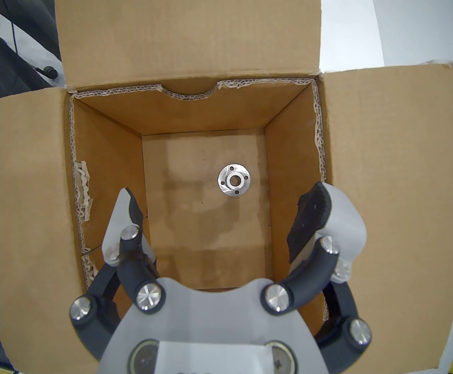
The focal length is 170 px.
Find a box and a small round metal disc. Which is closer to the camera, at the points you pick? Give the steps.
Box: pixel (159, 105), depth ≈ 18.1 cm
Small round metal disc: pixel (233, 179), depth ≈ 29.8 cm
Comparison: 18.1 < 29.8
Closer: box
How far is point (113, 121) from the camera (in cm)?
21.1
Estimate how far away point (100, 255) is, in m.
0.170
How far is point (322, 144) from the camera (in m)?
0.148
